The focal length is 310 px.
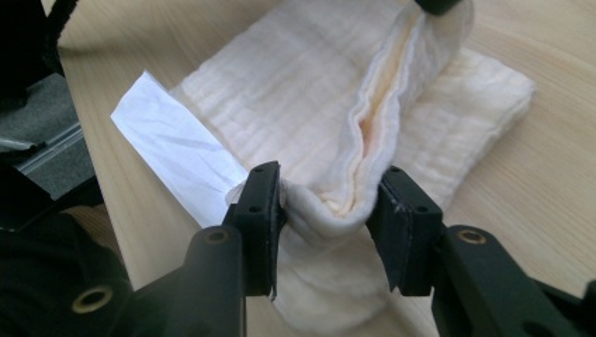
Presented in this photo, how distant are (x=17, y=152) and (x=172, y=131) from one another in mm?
1495

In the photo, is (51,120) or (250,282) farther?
(51,120)

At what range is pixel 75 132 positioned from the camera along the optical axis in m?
1.220

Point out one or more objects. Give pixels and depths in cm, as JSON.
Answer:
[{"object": "cream cloth", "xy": [309, 90], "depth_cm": 16.9}]

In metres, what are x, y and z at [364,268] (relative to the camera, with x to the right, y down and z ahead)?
(0.027, 0.039, 0.120)

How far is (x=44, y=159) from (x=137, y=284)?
4.585 ft

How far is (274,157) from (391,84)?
0.214ft

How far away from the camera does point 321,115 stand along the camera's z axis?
159 mm

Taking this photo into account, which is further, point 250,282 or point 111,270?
point 111,270

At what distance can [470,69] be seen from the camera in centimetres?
15.4

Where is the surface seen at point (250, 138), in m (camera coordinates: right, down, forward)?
(-0.024, -0.016, 0.162)

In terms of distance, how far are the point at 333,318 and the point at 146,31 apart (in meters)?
0.239

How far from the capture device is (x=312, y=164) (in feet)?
0.479

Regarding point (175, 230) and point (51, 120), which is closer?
point (175, 230)

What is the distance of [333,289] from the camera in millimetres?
118

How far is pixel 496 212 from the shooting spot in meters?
0.120

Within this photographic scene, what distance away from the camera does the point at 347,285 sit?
118 mm

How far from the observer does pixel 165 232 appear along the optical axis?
146 mm
